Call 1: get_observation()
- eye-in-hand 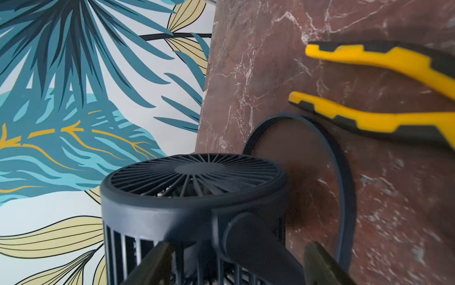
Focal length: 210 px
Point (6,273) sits 16 inches from the camera.
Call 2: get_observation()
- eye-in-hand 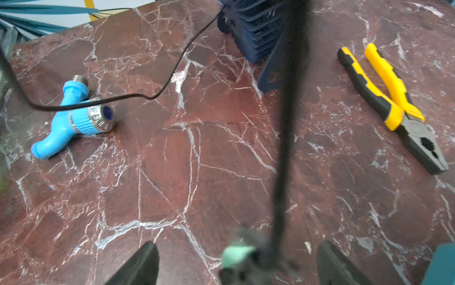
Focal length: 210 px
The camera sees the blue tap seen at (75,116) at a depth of 9 inches.
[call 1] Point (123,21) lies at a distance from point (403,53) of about 19 inches.
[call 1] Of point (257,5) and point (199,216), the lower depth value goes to point (199,216).
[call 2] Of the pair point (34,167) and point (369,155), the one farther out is point (34,167).
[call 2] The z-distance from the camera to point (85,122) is 9 inches.
